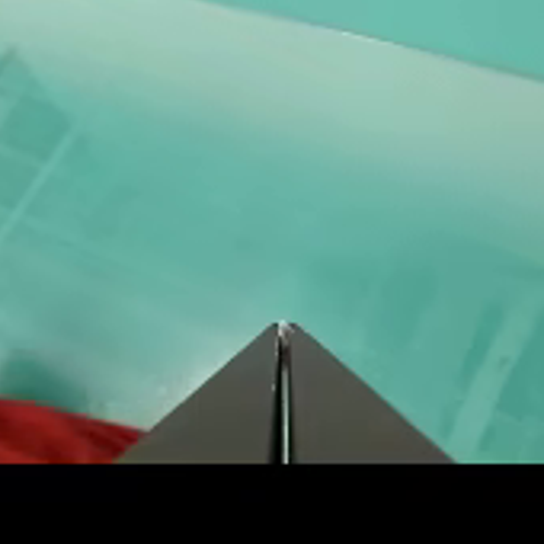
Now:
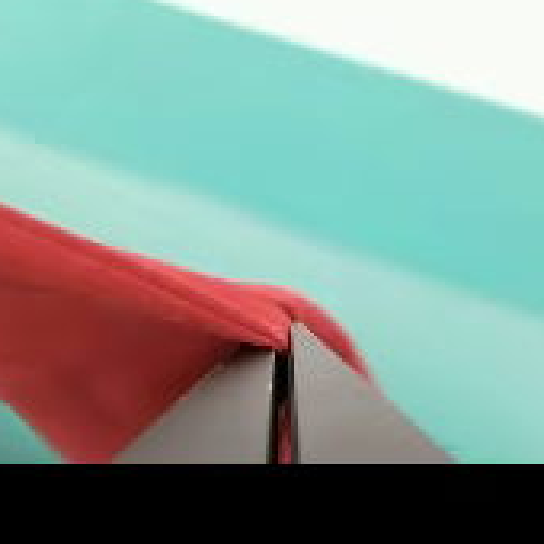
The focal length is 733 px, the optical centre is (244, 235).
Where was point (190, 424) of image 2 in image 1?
on the gripper
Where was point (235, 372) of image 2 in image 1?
on the gripper
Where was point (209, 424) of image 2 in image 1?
on the gripper
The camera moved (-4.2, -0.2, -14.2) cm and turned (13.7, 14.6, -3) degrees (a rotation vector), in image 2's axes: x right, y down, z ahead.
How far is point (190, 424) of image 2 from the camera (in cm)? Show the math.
In image 1: it moves with the camera, so can't triangulate
Estimated depth ~ 11.6 cm
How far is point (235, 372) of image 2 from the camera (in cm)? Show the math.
In image 1: it moves with the camera, so can't triangulate
Estimated depth ~ 13.7 cm
